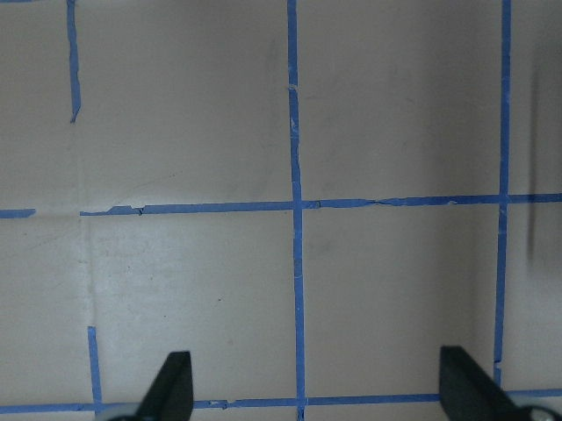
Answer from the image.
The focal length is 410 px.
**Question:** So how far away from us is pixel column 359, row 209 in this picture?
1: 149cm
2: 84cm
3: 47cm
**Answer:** 3

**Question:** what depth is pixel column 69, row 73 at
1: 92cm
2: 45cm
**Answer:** 2

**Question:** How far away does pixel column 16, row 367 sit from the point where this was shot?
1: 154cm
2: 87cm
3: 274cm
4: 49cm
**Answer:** 4

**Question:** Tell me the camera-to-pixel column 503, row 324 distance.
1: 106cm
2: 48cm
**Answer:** 2

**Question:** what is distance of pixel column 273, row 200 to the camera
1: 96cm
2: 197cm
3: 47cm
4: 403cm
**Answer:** 3

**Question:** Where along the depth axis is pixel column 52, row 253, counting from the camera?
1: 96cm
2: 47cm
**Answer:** 2

